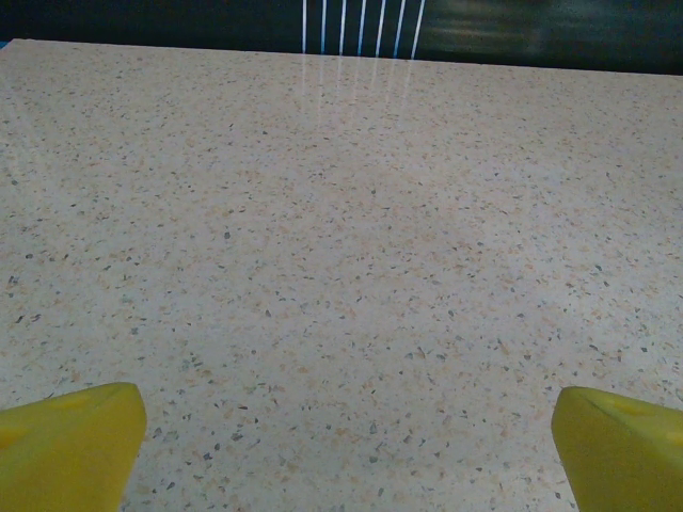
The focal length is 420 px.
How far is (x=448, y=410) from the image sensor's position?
0.571ft

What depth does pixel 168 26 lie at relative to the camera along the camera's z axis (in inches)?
15.55

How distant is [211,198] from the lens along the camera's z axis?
0.823 ft

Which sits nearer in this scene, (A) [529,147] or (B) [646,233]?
(B) [646,233]

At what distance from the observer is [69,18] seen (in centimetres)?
38.9

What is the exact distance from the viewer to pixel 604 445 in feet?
0.250

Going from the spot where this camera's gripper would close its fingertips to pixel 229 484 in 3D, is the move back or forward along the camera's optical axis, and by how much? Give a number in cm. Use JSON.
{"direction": "forward", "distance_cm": 5.6}

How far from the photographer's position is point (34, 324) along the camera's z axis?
18.7cm

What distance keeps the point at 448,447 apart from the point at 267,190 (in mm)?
176

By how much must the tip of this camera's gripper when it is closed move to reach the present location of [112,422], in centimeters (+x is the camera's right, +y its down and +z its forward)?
(-4.7, -0.1, -1.0)

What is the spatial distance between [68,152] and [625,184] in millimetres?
385

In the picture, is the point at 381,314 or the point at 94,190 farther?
the point at 94,190

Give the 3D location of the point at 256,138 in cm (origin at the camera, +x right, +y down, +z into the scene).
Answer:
(-6.1, -8.4, 29.8)

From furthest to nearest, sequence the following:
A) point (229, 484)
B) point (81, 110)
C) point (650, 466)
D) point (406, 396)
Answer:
point (81, 110) → point (406, 396) → point (229, 484) → point (650, 466)

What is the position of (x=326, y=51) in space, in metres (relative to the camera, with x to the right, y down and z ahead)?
(-0.016, -0.205, 0.416)

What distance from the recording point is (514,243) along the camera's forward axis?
0.245 metres

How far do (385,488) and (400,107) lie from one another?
0.935 feet

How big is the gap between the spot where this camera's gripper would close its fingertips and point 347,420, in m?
0.082

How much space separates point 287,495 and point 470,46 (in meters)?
0.433

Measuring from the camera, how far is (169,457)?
15.4 centimetres

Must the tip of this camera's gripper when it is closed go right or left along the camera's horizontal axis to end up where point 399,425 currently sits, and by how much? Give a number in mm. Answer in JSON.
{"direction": "right", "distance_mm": 22}

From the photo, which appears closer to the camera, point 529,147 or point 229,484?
point 229,484

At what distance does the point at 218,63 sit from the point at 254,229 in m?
0.219

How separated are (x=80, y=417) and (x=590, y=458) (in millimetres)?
96

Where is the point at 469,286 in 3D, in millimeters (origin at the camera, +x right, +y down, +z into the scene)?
(68, 16, 220)

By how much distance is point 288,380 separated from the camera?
17.8 centimetres

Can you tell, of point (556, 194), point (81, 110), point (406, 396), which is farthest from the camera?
point (81, 110)
